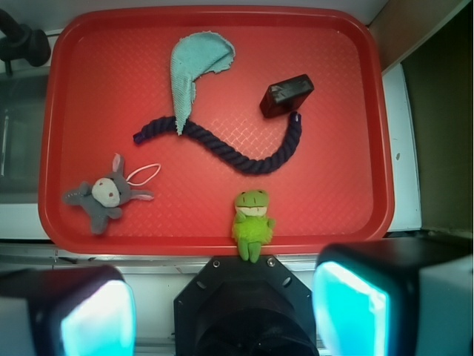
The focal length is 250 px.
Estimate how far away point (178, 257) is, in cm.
27.3
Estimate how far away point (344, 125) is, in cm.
31.1
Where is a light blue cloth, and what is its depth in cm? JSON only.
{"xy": [193, 70], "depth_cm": 30.0}
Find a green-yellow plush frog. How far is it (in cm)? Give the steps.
Position in the image: (252, 222)
Opposite edges: (254, 190), (254, 262)
Size in the image = 262 - 190 = 72 px
Physical size ≈ 7.7 cm
Depth = focal length × physical size / size in the image = 250 × 7.7 / 72 = 26.7 cm
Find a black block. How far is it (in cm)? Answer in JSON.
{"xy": [286, 95], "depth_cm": 27.2}
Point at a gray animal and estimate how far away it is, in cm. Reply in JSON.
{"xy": [104, 197], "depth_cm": 24.1}
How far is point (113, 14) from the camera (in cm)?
30.2
